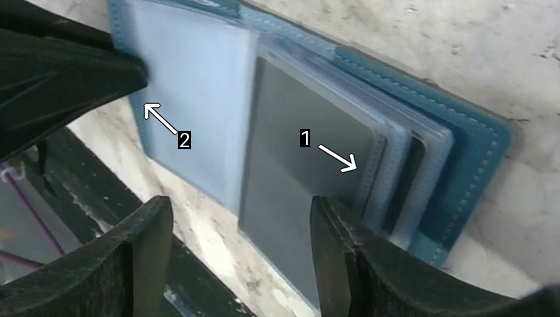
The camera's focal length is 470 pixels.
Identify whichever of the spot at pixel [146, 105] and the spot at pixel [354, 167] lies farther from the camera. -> the spot at pixel [146, 105]
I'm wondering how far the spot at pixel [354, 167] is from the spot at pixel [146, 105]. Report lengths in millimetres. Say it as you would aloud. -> one hundred sixteen millimetres
